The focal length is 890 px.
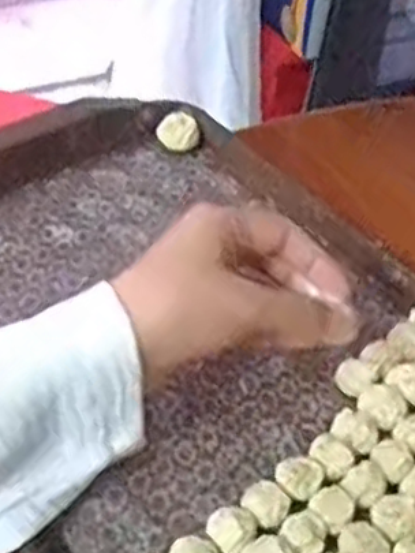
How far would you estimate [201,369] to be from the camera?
19.29 inches

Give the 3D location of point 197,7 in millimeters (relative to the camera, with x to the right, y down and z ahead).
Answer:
(-16, -413, 1383)

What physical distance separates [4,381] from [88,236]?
22.2cm

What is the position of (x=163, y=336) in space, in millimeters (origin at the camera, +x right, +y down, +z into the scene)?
(-19, 26, 381)

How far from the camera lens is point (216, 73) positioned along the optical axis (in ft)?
4.52

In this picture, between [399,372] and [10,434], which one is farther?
[399,372]

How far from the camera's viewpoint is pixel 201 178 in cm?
62.4

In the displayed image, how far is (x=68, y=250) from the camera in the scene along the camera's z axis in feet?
1.84

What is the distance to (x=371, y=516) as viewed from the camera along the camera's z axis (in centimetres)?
43.1

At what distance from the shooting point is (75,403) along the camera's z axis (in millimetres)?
377

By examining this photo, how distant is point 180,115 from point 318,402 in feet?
0.84

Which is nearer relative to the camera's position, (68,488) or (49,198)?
(68,488)

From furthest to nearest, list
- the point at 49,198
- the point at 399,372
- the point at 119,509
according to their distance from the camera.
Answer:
1. the point at 49,198
2. the point at 399,372
3. the point at 119,509

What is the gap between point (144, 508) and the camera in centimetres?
43.2

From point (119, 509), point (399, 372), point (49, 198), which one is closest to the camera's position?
point (119, 509)

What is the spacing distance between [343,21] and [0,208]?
3.078ft

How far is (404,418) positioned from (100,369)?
0.19 metres

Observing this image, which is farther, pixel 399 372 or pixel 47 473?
pixel 399 372

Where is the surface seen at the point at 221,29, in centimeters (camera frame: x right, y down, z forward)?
(2.2, -37.0, 134.7)

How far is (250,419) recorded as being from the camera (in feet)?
1.56

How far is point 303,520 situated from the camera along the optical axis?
422mm

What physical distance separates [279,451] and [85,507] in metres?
0.10
